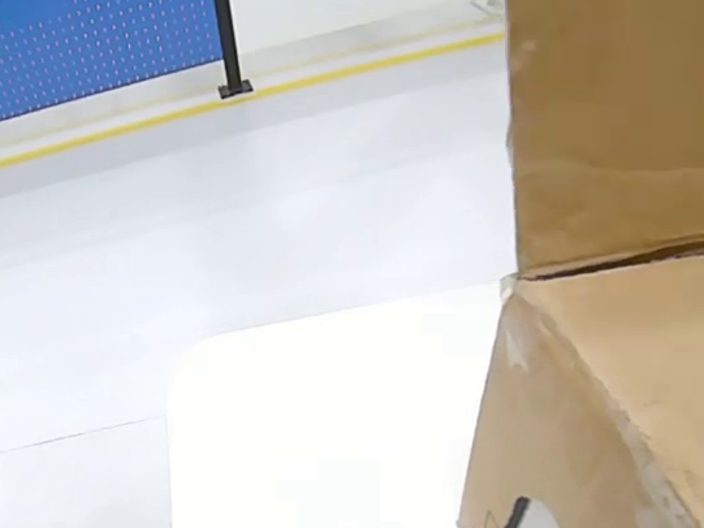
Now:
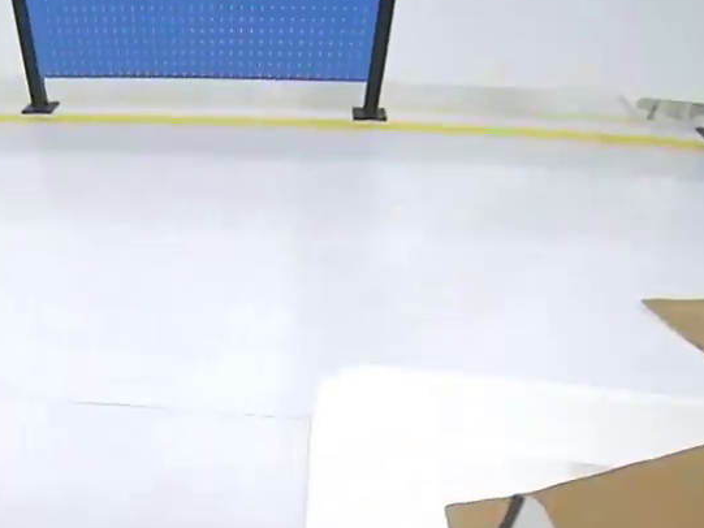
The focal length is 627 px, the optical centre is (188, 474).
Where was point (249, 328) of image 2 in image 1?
[170, 327]
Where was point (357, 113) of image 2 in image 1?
[223, 92]
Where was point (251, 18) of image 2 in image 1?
[95, 32]
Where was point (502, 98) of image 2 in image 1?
[357, 35]
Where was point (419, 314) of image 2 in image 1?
[328, 265]
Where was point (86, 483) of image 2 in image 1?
[51, 520]
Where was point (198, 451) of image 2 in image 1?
[150, 459]
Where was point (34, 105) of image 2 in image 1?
out of view
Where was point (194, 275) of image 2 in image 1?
[106, 291]
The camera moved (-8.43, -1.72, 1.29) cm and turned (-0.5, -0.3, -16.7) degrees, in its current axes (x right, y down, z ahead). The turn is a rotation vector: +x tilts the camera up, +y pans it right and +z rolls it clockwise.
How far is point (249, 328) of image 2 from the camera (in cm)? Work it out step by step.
Match in image 1: (170, 327)
Lens distortion: small
Without the rotation = (170, 327) rotated by (0.5, 0.3, 16.7) degrees = (217, 323)
Shift in x = 217 − 249 = -32 px
Pixels from centre = 217 − 188 = 29 px
Depth = (focal length × move right − pixels from centre × move ahead) / shift = (627 × (-8.43) − 29 × 1.29) / (-32) = (-5285.61 − 37.41) / (-32) = -5323.02 / (-32) = 166.3 cm
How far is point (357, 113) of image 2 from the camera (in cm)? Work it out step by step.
Match in image 1: (223, 92)
Lens distortion: too large to triangulate
Depth by eye ≈ 262.4 cm
